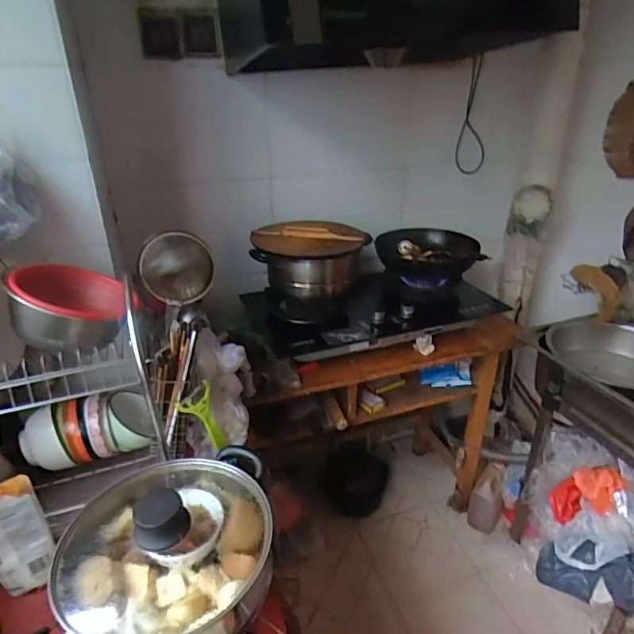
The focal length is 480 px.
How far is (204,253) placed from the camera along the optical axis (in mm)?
911

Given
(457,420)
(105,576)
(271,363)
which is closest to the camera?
(105,576)

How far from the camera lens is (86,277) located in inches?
33.19

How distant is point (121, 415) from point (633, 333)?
1.382m

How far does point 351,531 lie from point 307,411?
0.530m

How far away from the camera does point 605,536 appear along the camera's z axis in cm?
118.7

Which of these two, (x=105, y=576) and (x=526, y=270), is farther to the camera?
(x=526, y=270)

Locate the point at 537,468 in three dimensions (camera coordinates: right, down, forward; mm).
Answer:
(647, 444, 1416)

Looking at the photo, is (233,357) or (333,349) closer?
(233,357)

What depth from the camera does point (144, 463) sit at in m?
0.948

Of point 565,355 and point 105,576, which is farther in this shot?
point 565,355

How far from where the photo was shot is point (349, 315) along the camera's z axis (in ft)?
4.691

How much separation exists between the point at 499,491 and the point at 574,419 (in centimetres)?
46.2

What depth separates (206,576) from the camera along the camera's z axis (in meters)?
0.630

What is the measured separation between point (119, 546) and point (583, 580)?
110.7 cm

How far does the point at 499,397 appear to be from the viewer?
1.909 m

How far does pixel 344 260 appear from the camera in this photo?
1243 mm

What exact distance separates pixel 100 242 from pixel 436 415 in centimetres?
157.1

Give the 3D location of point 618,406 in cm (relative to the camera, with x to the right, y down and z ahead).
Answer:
(70.8, 21.0, 113.3)

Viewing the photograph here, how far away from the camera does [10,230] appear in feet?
2.421

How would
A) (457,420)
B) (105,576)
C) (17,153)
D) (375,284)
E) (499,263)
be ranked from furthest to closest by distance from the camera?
(457,420)
(499,263)
(375,284)
(17,153)
(105,576)

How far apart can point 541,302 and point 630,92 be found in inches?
25.11

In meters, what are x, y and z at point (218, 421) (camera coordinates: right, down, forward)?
(-0.170, 0.180, 0.832)
